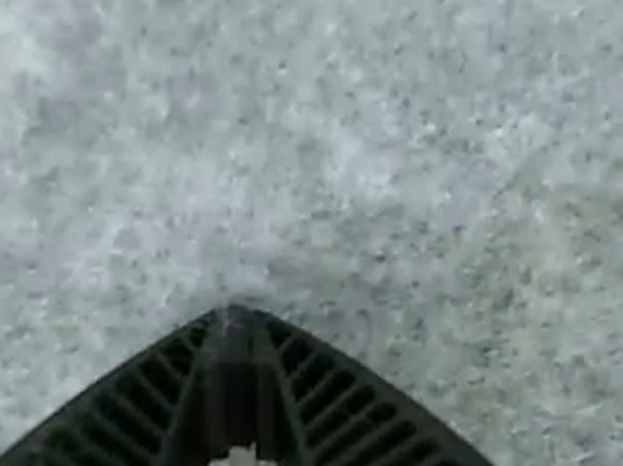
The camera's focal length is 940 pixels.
The point at (x=21, y=25) appears at a camera distance of 10.2 centimeters.
As far as I can tell, the point at (x=539, y=244) is 12.0 centimeters from the camera.
The point at (x=139, y=83) lies at roughly 10.6 centimeters from the camera.
